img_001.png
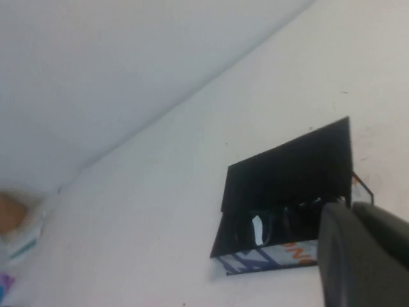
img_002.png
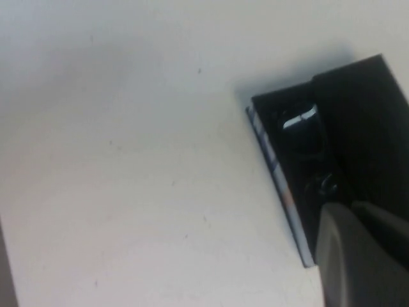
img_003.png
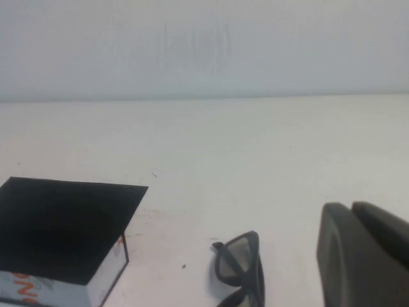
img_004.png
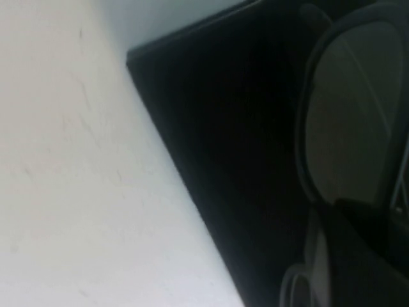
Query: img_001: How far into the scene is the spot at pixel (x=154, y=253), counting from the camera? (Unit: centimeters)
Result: It's 58.5 cm away.
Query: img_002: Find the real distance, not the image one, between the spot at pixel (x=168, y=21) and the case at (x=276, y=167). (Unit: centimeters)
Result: My estimate is 20.2 cm.
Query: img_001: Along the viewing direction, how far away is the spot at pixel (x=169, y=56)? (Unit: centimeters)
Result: Roughly 85.0 cm from the viewpoint.
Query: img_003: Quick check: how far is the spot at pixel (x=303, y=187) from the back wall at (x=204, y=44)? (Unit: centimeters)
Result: It's about 36.6 cm.
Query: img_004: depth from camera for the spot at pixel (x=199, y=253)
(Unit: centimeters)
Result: Maybe 23.7 cm.
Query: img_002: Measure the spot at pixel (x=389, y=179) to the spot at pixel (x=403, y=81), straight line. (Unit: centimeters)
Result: Somewhere around 12.4 cm.
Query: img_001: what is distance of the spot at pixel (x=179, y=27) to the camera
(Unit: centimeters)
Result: Maybe 79.8 cm.
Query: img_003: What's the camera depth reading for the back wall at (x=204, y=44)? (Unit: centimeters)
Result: Approximately 71.8 cm.
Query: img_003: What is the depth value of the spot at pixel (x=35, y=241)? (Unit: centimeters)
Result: It's roughly 34.1 cm from the lens.
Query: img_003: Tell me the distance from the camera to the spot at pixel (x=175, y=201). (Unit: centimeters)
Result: 46.1 cm.
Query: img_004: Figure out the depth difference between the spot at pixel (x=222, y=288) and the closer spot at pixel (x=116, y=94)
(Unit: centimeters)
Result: I'd say 3.6 cm.
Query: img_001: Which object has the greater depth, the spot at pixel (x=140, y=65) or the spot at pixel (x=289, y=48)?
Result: The farther one is the spot at pixel (x=140, y=65).
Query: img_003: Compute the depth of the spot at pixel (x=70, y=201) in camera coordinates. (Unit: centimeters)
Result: The camera is 39.1 cm from the spot at pixel (x=70, y=201).
